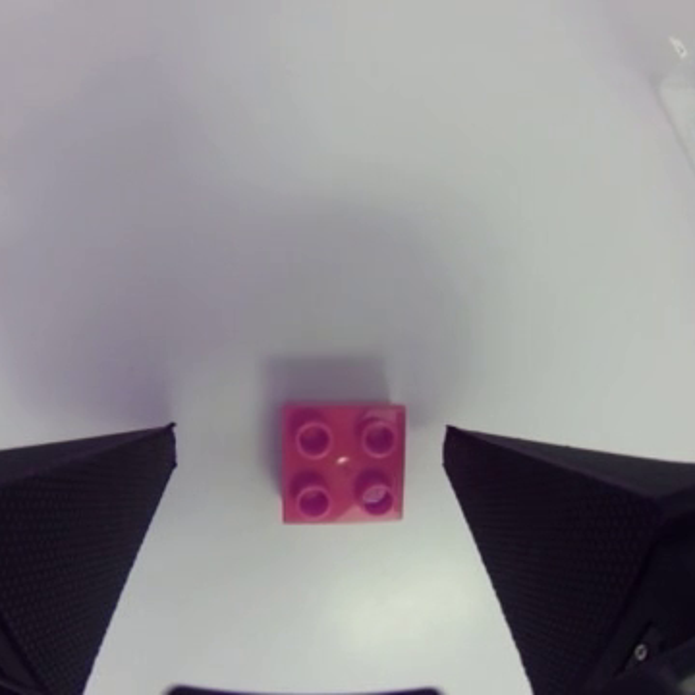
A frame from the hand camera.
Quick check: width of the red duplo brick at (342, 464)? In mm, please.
31 millimetres
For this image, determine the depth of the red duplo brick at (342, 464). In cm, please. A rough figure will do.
11 centimetres
